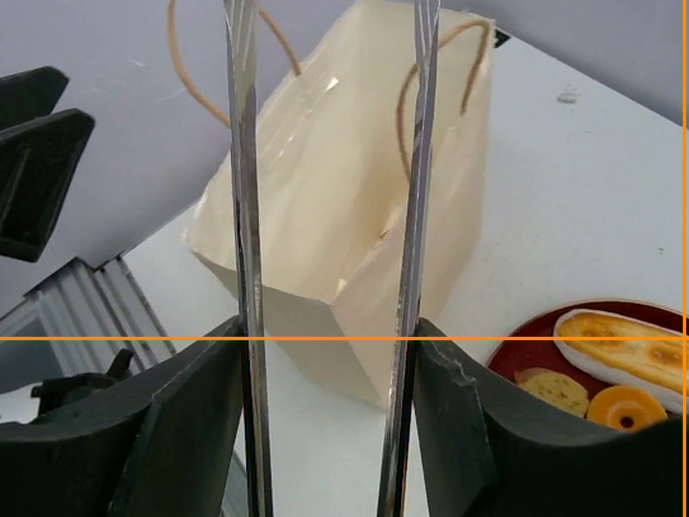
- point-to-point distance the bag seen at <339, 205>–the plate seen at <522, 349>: 26 cm
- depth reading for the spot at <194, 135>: 75 cm
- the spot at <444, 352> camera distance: 11 cm
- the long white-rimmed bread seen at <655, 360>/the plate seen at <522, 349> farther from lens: the plate
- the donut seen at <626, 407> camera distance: 47 cm
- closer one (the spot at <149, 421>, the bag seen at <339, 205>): the spot at <149, 421>
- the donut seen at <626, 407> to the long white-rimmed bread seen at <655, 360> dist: 5 cm
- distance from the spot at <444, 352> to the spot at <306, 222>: 38 cm
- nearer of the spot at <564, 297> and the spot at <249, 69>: the spot at <249, 69>
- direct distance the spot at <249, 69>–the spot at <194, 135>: 66 cm
